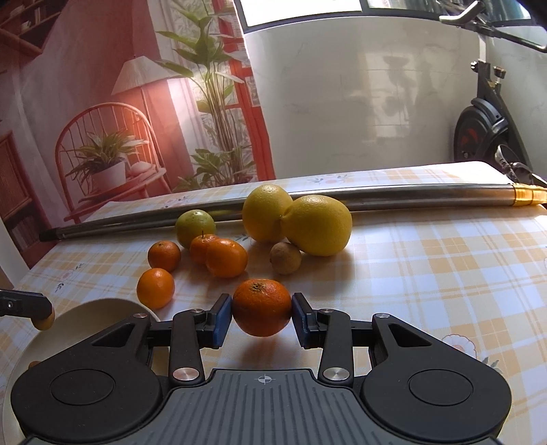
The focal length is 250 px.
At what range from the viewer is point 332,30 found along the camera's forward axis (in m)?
0.919

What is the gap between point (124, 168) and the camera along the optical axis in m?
0.859

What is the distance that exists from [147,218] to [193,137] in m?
0.726

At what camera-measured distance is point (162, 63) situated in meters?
0.766

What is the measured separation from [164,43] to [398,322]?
1.121 meters

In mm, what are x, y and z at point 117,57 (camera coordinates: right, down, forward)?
(-550, -688, 657)

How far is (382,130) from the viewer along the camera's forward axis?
1.170 meters

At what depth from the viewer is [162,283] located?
217 mm

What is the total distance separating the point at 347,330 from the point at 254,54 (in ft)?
4.608

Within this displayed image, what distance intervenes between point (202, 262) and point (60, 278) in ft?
0.920

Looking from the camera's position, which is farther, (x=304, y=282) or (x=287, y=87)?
(x=287, y=87)

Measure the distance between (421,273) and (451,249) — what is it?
0.050 m

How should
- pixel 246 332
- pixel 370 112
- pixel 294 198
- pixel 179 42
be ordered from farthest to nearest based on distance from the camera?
pixel 370 112, pixel 179 42, pixel 294 198, pixel 246 332

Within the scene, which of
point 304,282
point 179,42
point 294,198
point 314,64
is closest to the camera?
point 304,282

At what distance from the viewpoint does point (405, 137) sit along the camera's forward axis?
1151mm

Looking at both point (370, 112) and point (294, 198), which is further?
point (370, 112)

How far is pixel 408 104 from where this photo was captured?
1.046 m

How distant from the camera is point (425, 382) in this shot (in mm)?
46

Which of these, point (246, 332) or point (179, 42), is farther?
point (179, 42)

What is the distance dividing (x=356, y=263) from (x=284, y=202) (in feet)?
0.299

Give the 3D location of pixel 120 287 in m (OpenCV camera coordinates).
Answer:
(-0.170, 0.056, 0.267)

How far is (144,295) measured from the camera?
0.211 metres

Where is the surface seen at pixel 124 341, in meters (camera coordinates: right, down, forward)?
(-0.050, 0.036, 0.077)
